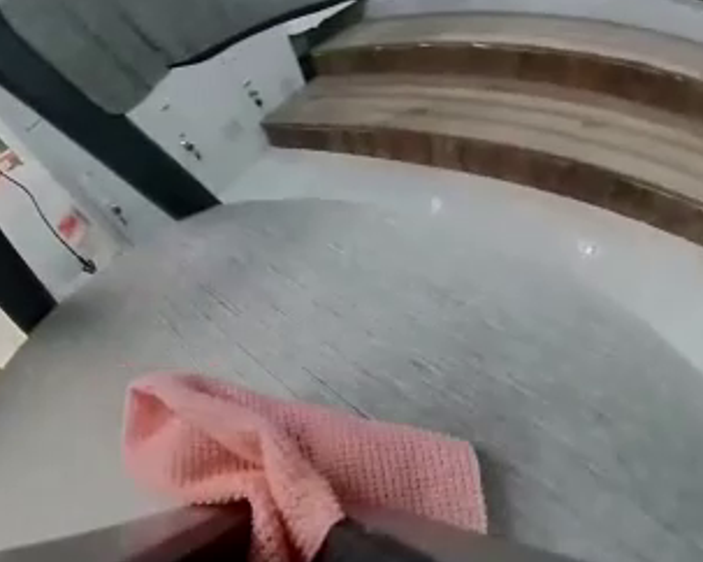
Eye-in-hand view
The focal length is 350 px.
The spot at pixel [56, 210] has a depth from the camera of 81.6 cm.
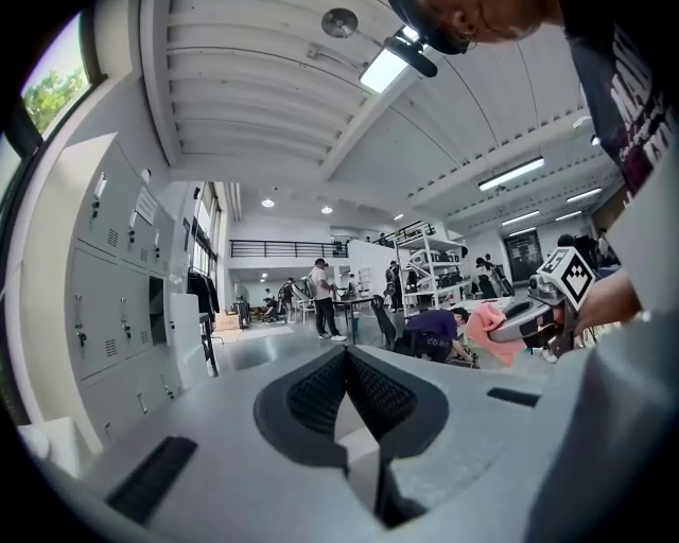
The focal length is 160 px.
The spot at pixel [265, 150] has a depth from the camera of 151.9 cm.
